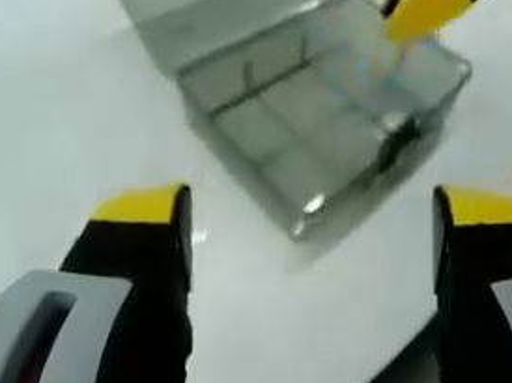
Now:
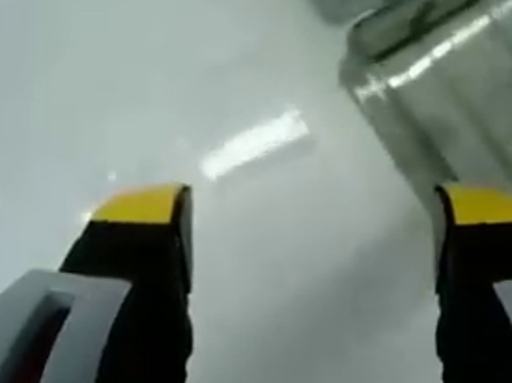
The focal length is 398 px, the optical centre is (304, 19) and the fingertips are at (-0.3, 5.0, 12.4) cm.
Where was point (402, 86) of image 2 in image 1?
[238, 129]
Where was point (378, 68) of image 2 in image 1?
[219, 119]
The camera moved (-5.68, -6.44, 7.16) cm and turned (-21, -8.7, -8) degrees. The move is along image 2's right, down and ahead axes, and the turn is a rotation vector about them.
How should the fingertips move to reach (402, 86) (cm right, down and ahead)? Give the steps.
In image 1: (238, 129)
Lens distortion: small
With the camera's turn undone = (238, 129) rotated by (21, 8.7, 8) degrees = (297, -26)
Disparity in y = -26 - 86 = -112 px
Pixels from centre = -26 - 19 = -45 px
Depth = (focal length * move down - pixels from centre * move ahead) / disparity = (398 * (-6.44) - (-45) * 7.16) / (-112) = (-2563.12 - (-322.2)) / (-112) = -2240.92 / (-112) = 20.0 cm
Right of the camera ~ 5.1 cm
Down from the camera ~ 3.5 cm
From the fingertips = (right, down, depth) - fingertips = (5.1, 3.5, 20.0) - (-0.3, 5.0, 12.4) = (5.4, -1.5, 7.6) cm
If I closed now, would that point be between the fingertips? no
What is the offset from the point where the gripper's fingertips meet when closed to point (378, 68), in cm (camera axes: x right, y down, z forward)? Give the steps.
In image 1: (219, 119)
Lens distortion: small
With the camera's turn undone = (219, 119) rotated by (21, 8.7, 8) degrees = (280, -38)
Disparity in y = -38 - 68 = -106 px
Pixels from centre = -38 - 19 = -57 px
Depth = (focal length * move down - pixels from centre * move ahead) / disparity = (398 * (-6.44) - (-57) * 7.16) / (-106) = (-2563.12 - (-408.12)) / (-106) = -2155 / (-106) = 20.3 cm
Right of the camera = (x - centre x) * depth / focal length = (378 - 304) * 20.3 / 398 = 3.8 cm
Down from the camera = (y - centre y) * depth / focal length = (68 - 19) * 20.3 / 398 = 2.5 cm
From the fingertips = (right, down, depth) - fingertips = (3.8, 2.5, 20.3) - (-0.3, 5.0, 12.4) = (4.1, -2.5, 7.9) cm
If I closed now, would that point be between the fingertips? no
